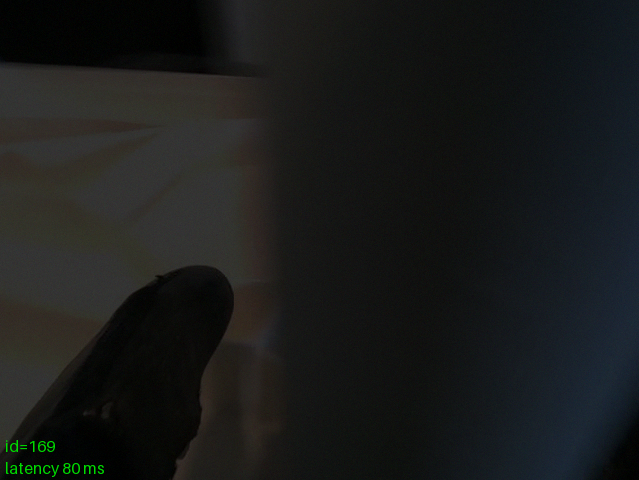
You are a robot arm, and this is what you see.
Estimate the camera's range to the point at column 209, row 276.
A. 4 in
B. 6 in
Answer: A
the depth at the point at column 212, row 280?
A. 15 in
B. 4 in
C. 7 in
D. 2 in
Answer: B
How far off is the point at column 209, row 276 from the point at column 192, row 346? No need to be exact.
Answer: 1 in
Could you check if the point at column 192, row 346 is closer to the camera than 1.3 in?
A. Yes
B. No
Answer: B
